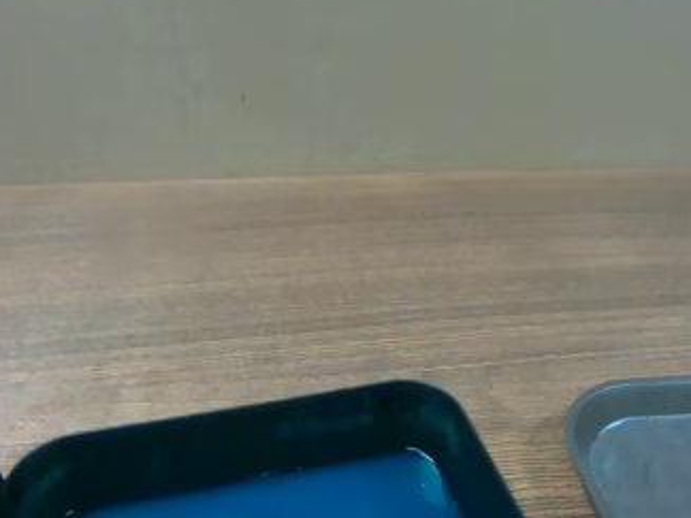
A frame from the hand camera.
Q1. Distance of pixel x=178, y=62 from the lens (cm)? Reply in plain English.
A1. Pixel x=178, y=62 appears at a camera distance of 56 cm.

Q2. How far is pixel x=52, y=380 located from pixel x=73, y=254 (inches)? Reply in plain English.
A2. As the crow flies, pixel x=52, y=380 to pixel x=73, y=254 is 6 in.

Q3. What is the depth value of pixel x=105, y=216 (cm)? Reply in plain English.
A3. The estimated depth of pixel x=105, y=216 from the camera is 55 cm.

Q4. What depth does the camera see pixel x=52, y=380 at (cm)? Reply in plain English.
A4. Seen from the camera, pixel x=52, y=380 lies at a depth of 38 cm.

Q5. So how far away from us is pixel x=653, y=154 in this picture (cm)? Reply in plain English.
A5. Along the camera's viewing axis, pixel x=653, y=154 is 64 cm out.

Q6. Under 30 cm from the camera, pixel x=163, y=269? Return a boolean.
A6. False

